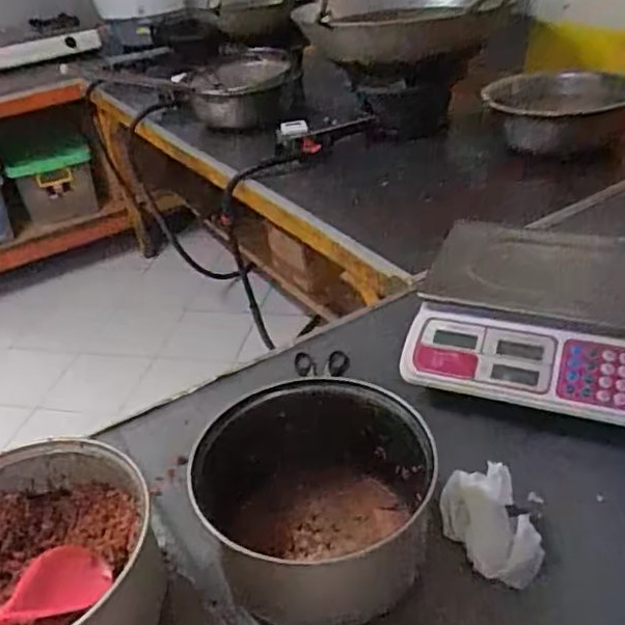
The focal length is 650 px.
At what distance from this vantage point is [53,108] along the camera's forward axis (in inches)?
99.12

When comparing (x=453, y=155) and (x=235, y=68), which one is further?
(x=235, y=68)

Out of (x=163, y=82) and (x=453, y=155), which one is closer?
(x=453, y=155)

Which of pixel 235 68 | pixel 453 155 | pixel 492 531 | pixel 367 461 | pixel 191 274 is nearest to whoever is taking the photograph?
pixel 492 531

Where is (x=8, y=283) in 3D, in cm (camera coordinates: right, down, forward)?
(-126.2, -11.9, 268.5)

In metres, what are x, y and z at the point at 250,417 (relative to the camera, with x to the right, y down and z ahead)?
(-0.068, 0.117, 0.717)

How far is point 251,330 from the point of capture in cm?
232.7

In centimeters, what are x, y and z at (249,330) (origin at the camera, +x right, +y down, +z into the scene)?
(-22.6, 6.5, 233.4)

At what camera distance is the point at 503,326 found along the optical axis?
2.628 ft

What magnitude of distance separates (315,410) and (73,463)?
25.7 cm

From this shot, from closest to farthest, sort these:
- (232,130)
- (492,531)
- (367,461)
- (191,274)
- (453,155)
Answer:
(492,531) < (367,461) < (453,155) < (232,130) < (191,274)

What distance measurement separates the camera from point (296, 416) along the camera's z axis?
71.6 cm

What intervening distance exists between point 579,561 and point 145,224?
7.848ft

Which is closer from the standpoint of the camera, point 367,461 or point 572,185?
point 367,461

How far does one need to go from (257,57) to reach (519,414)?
56.07 inches

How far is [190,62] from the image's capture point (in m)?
2.155

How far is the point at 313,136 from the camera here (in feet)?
4.911

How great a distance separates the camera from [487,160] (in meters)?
1.387

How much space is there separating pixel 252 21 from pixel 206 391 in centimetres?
124.7

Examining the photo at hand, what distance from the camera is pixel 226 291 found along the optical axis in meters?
2.486

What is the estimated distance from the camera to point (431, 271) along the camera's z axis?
1.005m

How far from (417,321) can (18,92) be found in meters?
2.187

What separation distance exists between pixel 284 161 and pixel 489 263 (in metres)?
0.645
